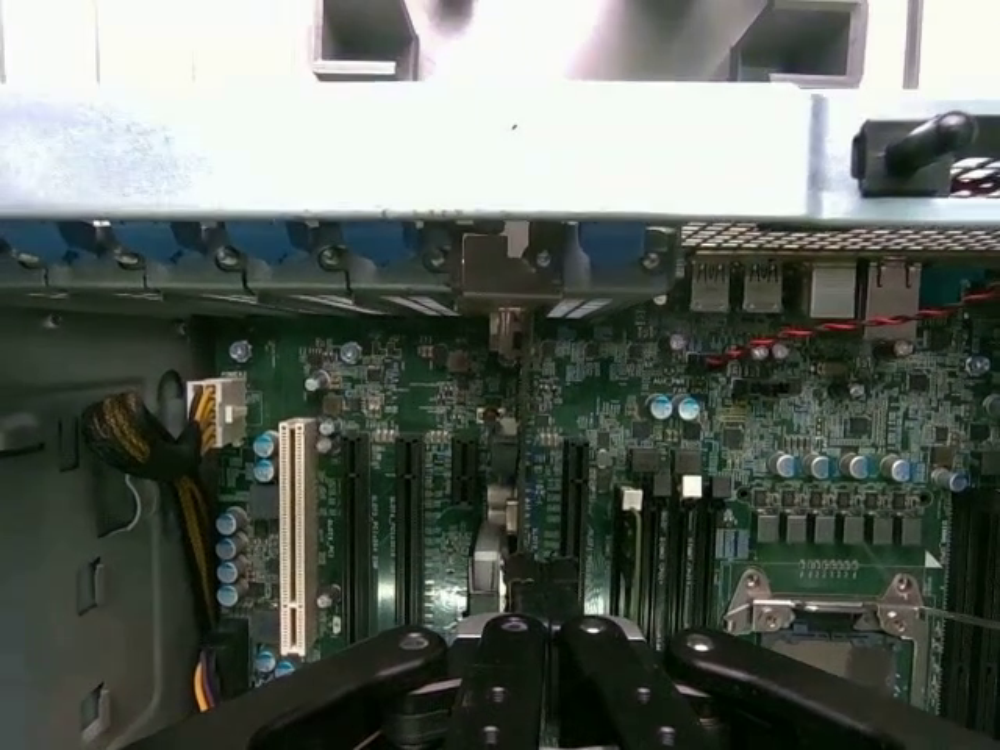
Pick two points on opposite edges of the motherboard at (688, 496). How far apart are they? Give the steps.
Real size: about 27.4 cm
Edge pixels: (219, 477), (950, 508)
Size in the image = sqrt((950 - 219)^2 + (508 - 477)^2) = 732 px
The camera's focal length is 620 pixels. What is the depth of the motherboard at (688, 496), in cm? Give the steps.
Depth = focal length * real size / size in the image = 620 * 27.4 / 732 = 23.2 cm
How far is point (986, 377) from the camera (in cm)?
22.3
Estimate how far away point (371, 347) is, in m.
0.230
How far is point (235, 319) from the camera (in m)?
0.231
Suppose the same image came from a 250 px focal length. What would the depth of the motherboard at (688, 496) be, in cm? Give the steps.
Depth = focal length * real size / size in the image = 250 * 27.4 / 732 = 9.4 cm
